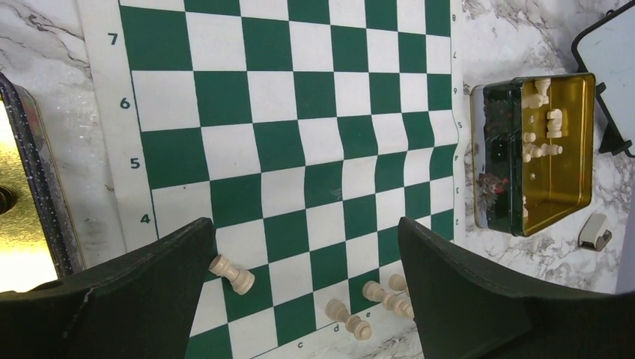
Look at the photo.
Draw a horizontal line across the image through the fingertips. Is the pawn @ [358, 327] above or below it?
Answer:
In the image, the pawn @ [358, 327] is below the fingertips.
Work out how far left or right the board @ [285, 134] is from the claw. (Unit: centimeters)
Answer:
I'd say 1.9 cm left.
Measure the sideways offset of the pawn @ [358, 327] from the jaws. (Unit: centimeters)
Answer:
3.7 cm right, roughly.
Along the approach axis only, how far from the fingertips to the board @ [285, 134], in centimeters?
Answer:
Looks like 10.9 cm.
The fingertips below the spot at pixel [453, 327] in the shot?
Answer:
No.
